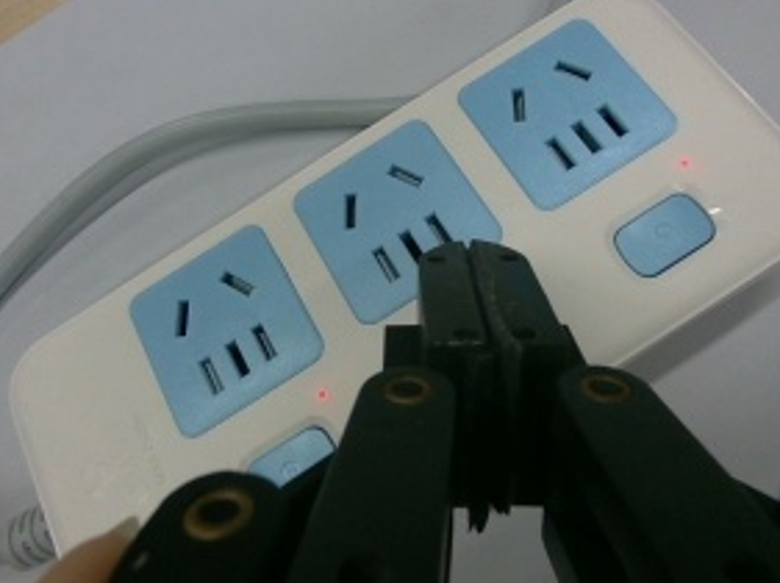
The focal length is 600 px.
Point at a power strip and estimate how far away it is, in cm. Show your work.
Pixel: (592, 154)
Opposite edges: (51, 524), (740, 92)
Size in the image = √((740 − 51)² + (524 − 92)²) = 813 px
Physical size ≈ 16.4 cm
Distance = focal length × physical size ÷ size in the image = 600 × 16.4 ÷ 813 = 12.1 cm
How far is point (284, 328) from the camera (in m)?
0.123
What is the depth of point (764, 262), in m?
0.112
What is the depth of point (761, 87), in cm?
15.5
